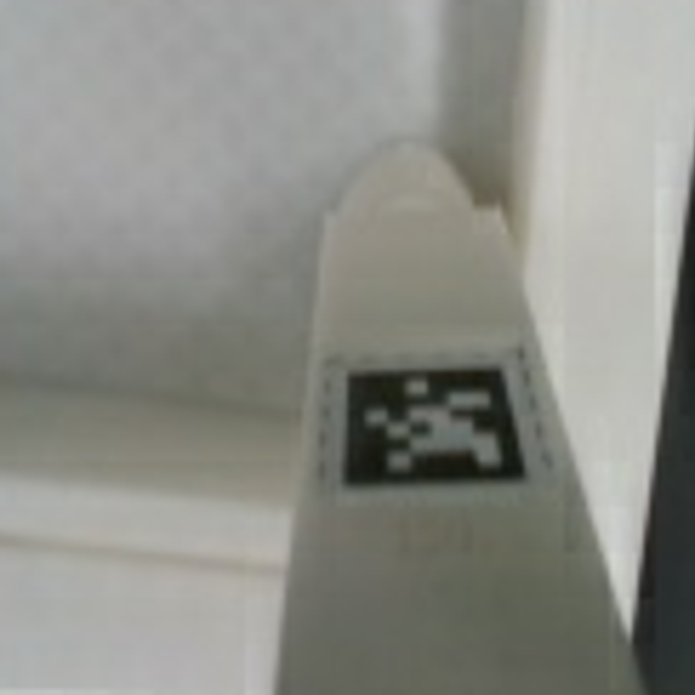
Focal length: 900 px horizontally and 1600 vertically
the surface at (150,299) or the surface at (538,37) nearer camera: The surface at (538,37).
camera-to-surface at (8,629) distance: 173 millimeters.
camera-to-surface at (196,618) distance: 173 millimeters.
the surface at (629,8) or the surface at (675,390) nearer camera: The surface at (629,8).
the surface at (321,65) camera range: 179 millimeters.
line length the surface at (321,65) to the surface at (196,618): 65 millimeters.
